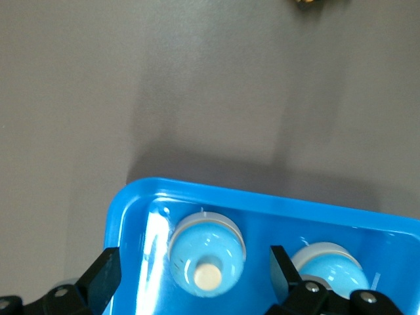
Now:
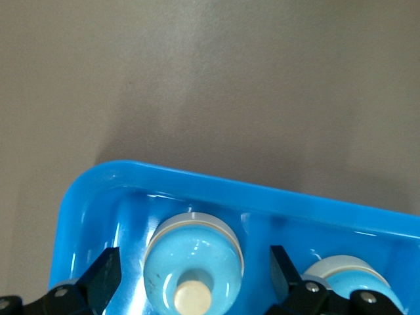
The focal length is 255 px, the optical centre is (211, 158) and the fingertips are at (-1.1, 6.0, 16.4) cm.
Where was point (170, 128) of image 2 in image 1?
[185, 146]
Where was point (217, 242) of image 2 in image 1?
[224, 235]
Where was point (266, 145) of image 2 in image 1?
[261, 158]
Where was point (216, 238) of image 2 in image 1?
[223, 232]
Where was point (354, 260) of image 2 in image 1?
[333, 245]
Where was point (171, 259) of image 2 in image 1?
[190, 248]
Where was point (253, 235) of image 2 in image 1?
[253, 229]
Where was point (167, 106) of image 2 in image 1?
[181, 129]
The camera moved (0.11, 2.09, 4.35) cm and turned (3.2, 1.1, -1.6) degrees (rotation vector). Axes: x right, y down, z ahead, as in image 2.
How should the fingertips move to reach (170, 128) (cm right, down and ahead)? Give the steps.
Same point in image 1: (185, 146)
Lens distortion: small
With the camera's turn undone = (185, 146) rotated by (-3.2, -1.1, 1.6) degrees = (180, 159)
Parallax in y = 159 - 128 = 31 px
Pixels from centre = 159 - 158 = 1 px
Depth = (focal length * move down - pixels from centre * move ahead) / parallax = (255 * 2.09 - 1 * 4.35) / 31 = (532.95 - 4.35) / 31 = 528.6 / 31 = 17.1 cm
Right of the camera = (x - centre x) * depth / focal length = (170 - 211) * 17.1 / 255 = -2.7 cm
Down from the camera = (y - centre y) * depth / focal length = (128 - 158) * 17.1 / 255 = -2.0 cm
Offset = (right, down, depth) - fingertips = (-2.7, -2.0, 17.1) - (-1.1, 6.0, 16.4) = (-1.6, -8.0, 0.7) cm
If I closed now, would that point be between the fingertips? no
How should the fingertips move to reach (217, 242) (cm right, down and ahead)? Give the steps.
Same point in image 1: (224, 235)
Lens distortion: small
With the camera's turn undone = (224, 235) rotated by (-3.2, -1.1, 1.6) degrees = (217, 251)
Parallax in y = 251 - 242 = 9 px, too small to triangulate
Depth by eye ~ 14.4 cm
Right of the camera = (x - centre x) * depth / focal length = (217 - 211) * 14.4 / 255 = 0.3 cm
Down from the camera = (y - centre y) * depth / focal length = (242 - 158) * 14.4 / 255 = 4.7 cm
Offset = (right, down, depth) - fingertips = (0.3, 4.7, 14.4) - (-1.1, 6.0, 16.4) = (1.4, -1.3, -2.0) cm
If I closed now, would that point be between the fingertips? maybe
